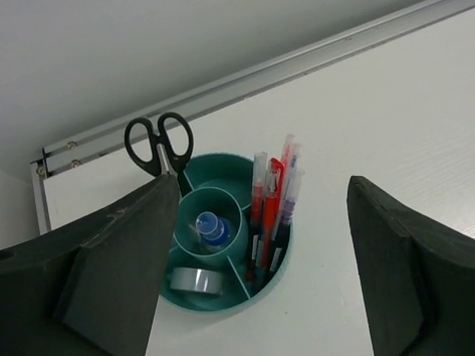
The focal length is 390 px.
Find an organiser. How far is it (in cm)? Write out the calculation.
Pixel: (220, 189)
Edge pixels: (219, 309), (244, 157)
Apparent size = √((244 - 219)² + (309 - 157)²) = 154 px
Actual size ≈ 14.8 cm
Depth = focal length × actual size / apparent size = 390 × 14.8 / 154 = 37.5 cm
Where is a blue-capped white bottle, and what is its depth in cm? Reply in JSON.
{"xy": [214, 229], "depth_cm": 29.9}
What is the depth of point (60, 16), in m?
0.407
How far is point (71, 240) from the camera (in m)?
0.085
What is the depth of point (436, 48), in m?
0.540
